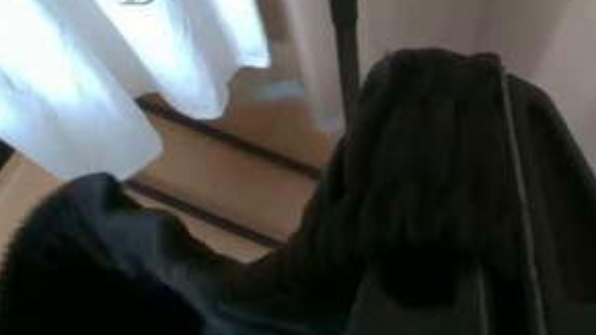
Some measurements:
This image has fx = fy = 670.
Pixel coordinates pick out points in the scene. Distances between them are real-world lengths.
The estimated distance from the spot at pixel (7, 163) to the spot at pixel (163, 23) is 736 mm.
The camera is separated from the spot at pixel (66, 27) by 801 mm.
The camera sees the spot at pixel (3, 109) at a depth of 819 mm.
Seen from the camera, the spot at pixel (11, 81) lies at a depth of 797 mm.
